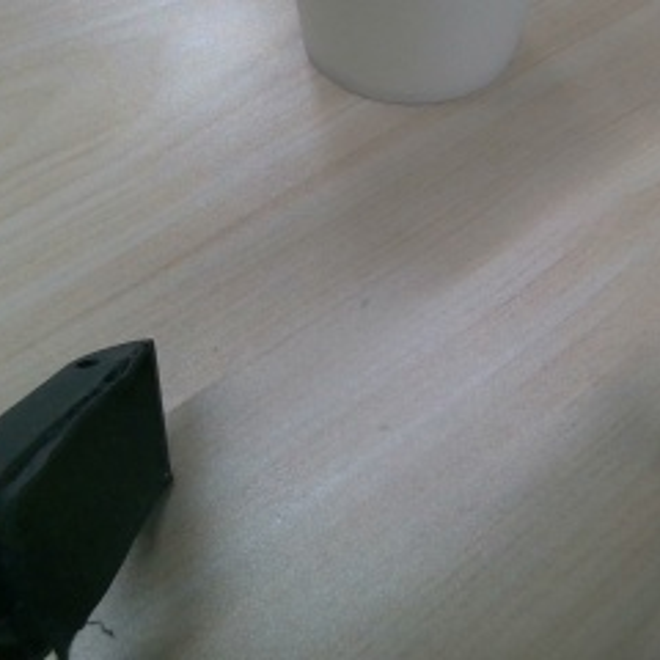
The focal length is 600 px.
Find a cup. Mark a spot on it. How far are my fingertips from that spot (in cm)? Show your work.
Where the fingertips would meet: pixel (419, 370), depth ≈ 11.4 cm
Cup: pixel (411, 50), depth ≈ 12.9 cm
Forward = object depth - fingertip depth = 12.9 - 11.4 = 1.5 cm
Right of the fingertips ≈ 0.0 cm
Down from the fingertips ≈ -6.8 cm
Total distance = √(forward² + right² + down²) = √(1.5² + 0.0² + (-6.8)²) = 7.0 cm
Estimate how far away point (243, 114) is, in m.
0.140
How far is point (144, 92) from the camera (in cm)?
14.3
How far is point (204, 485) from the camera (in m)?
0.098
